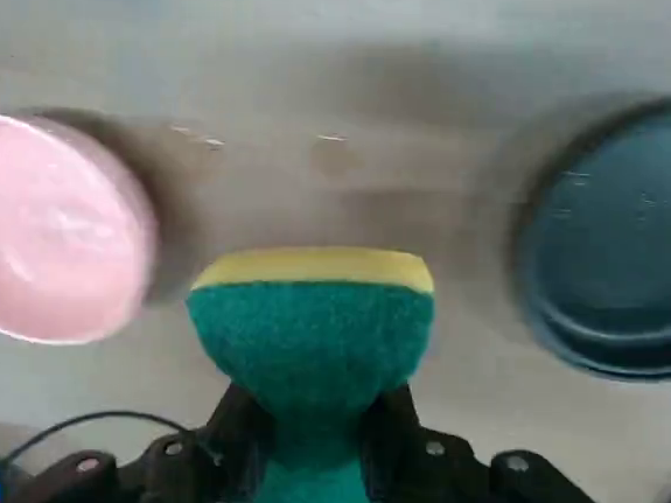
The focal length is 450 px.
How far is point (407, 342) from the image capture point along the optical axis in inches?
4.72

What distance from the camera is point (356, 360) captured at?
120mm

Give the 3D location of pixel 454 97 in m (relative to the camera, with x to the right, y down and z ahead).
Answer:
(0.062, -0.080, 0.230)

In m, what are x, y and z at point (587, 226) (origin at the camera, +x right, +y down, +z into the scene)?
(0.143, -0.014, 0.250)

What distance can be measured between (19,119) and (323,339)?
7.59 inches

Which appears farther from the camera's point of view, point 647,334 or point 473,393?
point 473,393

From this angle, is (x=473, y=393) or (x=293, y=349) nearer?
(x=293, y=349)

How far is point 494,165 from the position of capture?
0.243 meters

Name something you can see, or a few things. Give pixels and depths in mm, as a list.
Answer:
- round black frying pan (640, 237): 248 mm
- green-and-yellow sponge (314, 332): 118 mm
- round pale-pink bowl (54, 230): 272 mm

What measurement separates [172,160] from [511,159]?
19.2cm

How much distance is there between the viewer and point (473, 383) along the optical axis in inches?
12.39

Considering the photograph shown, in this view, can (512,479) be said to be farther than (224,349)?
No

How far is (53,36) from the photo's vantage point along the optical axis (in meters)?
0.242

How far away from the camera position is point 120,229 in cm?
26.4

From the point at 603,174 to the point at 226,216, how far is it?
0.215 metres

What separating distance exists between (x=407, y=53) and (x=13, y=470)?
493 mm

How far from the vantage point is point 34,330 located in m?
0.272

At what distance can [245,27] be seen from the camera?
0.746 ft
